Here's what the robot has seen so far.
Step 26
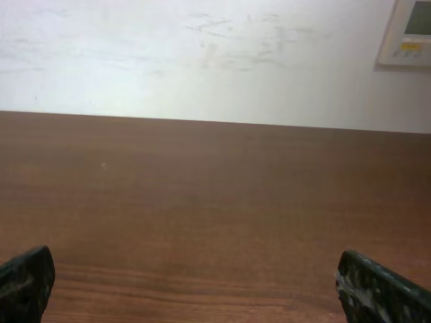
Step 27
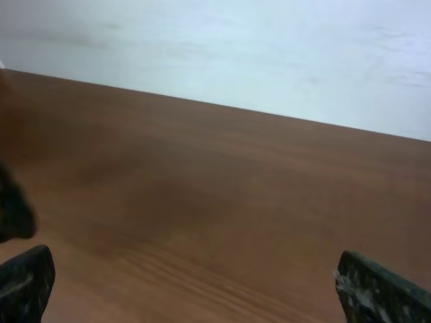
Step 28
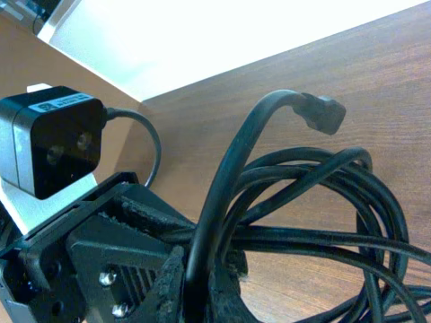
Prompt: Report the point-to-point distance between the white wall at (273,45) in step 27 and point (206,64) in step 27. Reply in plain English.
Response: I'd say 15.3 cm.

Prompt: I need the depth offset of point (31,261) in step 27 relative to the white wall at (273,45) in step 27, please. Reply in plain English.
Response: Approximately -47.8 cm.

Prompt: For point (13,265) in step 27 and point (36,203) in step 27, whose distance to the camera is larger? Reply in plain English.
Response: point (36,203) in step 27

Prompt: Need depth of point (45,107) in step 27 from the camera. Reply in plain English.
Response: It's roughly 75.2 cm from the lens.

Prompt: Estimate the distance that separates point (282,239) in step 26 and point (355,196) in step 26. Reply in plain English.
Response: I get 15.7 cm.

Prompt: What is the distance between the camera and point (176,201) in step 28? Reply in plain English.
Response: It's about 70.5 cm away.

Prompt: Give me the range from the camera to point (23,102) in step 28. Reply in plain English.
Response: It's roughly 12.2 cm from the lens.

